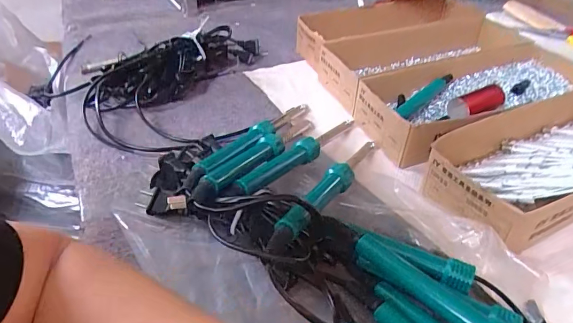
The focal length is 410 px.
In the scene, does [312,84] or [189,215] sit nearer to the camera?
[189,215]

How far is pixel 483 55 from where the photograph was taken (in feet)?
1.813

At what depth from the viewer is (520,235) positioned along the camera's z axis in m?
0.341

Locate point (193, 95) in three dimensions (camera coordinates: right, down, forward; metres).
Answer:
(-0.124, -0.088, 0.554)

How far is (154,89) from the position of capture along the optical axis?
52.5 centimetres

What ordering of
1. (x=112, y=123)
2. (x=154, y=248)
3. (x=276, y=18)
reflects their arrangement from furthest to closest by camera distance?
(x=276, y=18) > (x=112, y=123) > (x=154, y=248)

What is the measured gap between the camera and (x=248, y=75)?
0.600m

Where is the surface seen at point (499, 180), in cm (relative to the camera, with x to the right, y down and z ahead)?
(19.2, 1.7, 37.4)

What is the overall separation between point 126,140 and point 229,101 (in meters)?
0.143

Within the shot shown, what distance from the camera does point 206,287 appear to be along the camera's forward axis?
323mm

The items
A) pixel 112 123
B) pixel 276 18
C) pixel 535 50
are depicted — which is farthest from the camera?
pixel 276 18

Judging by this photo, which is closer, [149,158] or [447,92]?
[149,158]

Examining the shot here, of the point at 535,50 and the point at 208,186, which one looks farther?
the point at 535,50

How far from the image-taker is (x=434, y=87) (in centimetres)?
51.0

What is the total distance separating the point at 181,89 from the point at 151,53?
0.065 metres

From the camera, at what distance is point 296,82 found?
60.0cm

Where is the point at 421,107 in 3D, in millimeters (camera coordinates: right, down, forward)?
(161, -65, 494)

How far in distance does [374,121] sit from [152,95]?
10.91 inches

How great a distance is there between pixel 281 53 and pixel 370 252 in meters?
0.408

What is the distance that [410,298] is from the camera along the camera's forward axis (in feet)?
0.988

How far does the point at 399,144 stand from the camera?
0.442 m

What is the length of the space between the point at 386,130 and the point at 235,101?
0.668 feet

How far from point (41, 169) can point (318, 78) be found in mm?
429
